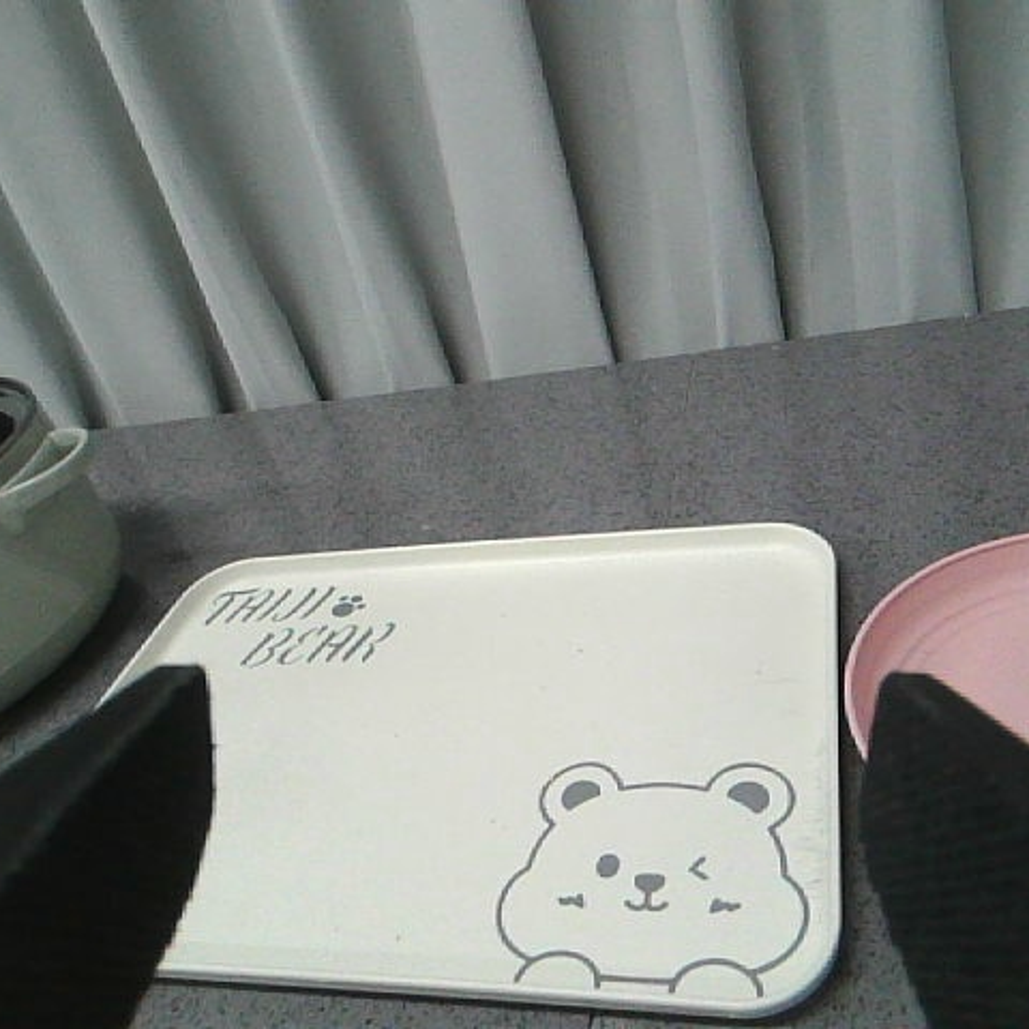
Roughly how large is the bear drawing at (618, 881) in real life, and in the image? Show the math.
Real span ≈ 10.8 cm
Opposite edges: (511, 881), (792, 881)
Span in pixels = 792 − 511 = 281 px
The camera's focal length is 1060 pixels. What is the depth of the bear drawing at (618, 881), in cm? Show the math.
Depth = focal length × real span / span in pixels = 1060 × 10.8 / 281 = 40.7 cm
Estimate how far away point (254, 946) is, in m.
0.423
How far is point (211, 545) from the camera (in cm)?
71.5
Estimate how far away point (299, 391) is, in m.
0.881
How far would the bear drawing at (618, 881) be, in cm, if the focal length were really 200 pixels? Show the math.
Depth = focal length × real span / span in pixels = 200 × 10.8 / 281 = 7.7 cm
